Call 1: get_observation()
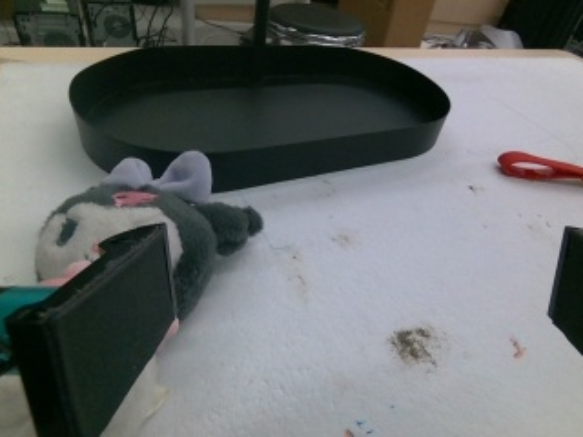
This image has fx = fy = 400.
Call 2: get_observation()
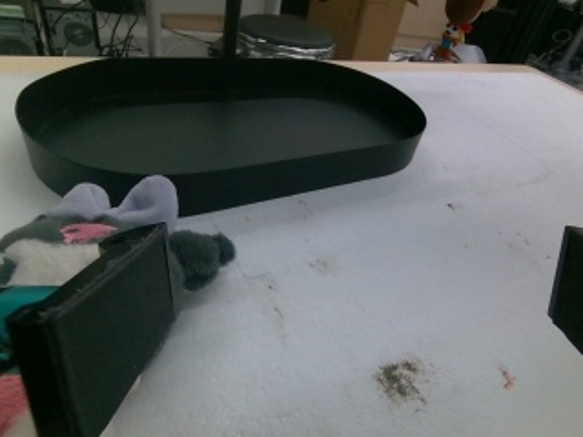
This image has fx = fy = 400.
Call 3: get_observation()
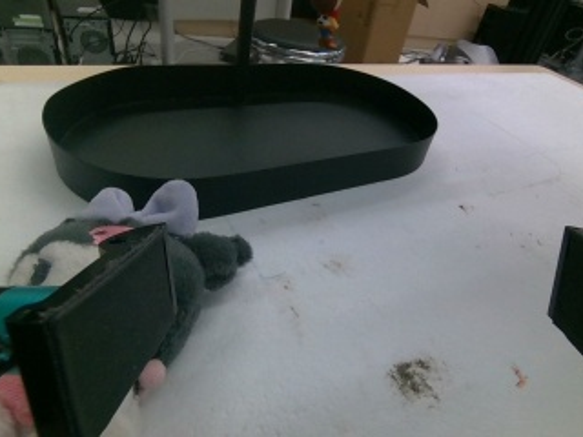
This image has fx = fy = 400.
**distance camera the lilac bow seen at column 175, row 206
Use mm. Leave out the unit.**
168

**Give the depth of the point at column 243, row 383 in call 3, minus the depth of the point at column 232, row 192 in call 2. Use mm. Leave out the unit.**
-71

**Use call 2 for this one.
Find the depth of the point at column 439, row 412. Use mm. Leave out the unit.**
165

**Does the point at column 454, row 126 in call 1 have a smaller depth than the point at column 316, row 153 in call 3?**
Nope.

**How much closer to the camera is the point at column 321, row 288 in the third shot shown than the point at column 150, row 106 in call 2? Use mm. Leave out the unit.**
110

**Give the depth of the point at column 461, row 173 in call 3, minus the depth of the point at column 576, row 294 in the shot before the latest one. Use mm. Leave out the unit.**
255

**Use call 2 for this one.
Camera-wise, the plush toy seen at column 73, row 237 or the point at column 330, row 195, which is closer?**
plush toy seen at column 73, row 237

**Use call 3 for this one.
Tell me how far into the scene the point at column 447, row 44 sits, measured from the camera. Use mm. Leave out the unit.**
2467

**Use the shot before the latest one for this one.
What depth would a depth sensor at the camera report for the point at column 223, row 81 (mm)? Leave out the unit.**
346

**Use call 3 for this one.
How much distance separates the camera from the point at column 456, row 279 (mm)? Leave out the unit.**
231

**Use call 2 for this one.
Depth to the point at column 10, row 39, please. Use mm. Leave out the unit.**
1171

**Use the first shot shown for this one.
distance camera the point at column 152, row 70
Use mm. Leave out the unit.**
331

